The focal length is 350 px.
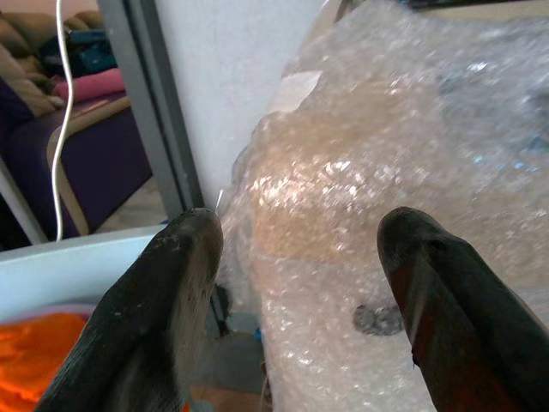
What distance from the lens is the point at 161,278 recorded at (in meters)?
0.065

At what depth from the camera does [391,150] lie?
151mm

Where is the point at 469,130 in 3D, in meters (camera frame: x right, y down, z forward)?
(0.082, -0.031, 0.147)

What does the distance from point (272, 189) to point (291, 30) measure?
0.513m

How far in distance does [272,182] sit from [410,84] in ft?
0.261

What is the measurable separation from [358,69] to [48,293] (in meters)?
0.450

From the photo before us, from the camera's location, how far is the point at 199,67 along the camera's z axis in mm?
660

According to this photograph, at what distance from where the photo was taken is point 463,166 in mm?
143

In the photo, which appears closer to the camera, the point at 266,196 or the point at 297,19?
the point at 266,196

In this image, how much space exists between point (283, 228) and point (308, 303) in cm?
4.7

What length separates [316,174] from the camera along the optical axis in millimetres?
159

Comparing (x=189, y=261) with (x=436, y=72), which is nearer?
(x=189, y=261)

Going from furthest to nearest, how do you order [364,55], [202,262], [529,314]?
[364,55]
[202,262]
[529,314]

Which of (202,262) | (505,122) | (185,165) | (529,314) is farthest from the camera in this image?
(185,165)

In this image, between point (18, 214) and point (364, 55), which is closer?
point (364, 55)

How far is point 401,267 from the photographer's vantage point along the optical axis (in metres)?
0.088

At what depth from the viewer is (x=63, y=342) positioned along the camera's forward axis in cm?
30.6

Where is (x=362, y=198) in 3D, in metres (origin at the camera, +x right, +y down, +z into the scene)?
(0.038, -0.003, 0.154)

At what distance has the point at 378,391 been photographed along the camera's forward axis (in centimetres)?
20.2

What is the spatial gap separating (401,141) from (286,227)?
0.214 feet

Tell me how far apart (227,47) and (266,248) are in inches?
21.65

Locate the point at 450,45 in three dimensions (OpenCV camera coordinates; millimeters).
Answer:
(84, -77, 167)

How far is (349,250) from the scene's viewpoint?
6.49 inches
